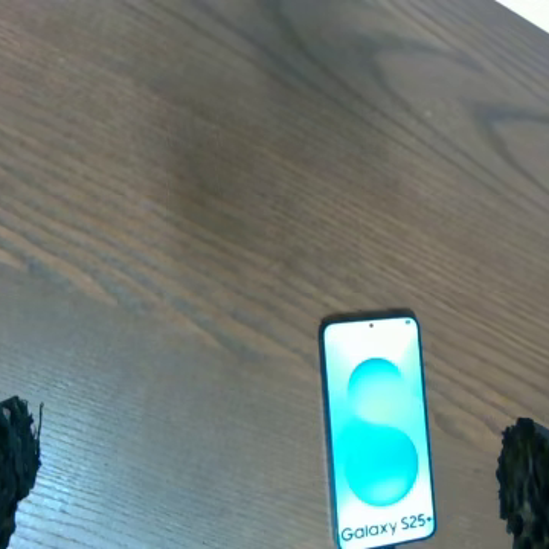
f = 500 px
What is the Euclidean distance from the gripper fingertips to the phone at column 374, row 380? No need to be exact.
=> 11 in.
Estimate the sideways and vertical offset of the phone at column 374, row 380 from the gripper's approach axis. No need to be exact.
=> 3 in right, then 6 in down.
